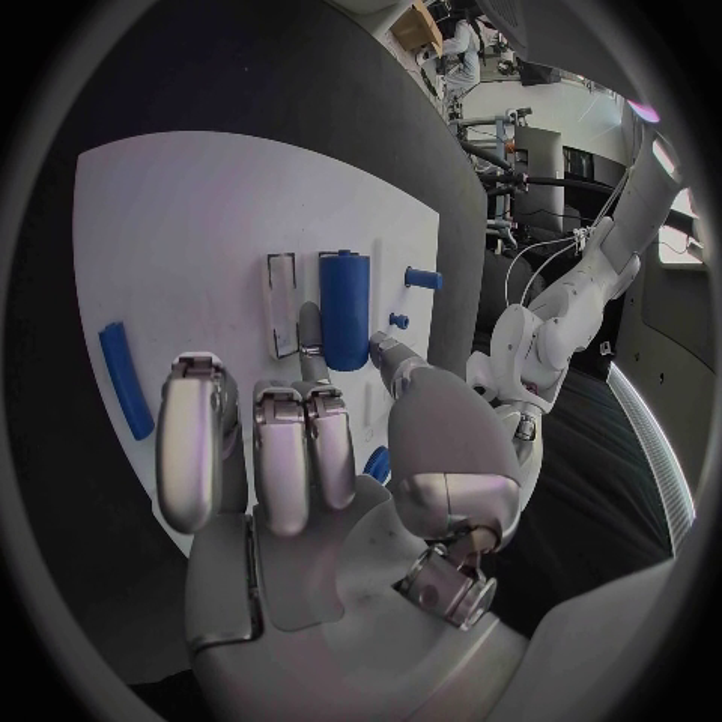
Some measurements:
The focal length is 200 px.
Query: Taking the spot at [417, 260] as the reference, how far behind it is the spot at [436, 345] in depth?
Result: 13.3 cm
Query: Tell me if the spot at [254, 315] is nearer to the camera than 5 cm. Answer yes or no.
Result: no
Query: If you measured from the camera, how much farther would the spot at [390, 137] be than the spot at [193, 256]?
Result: 8.6 cm
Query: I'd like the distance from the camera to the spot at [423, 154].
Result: 21.9 cm
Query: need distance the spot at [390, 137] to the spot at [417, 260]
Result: 12.7 cm
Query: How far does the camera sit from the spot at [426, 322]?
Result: 30.3 cm
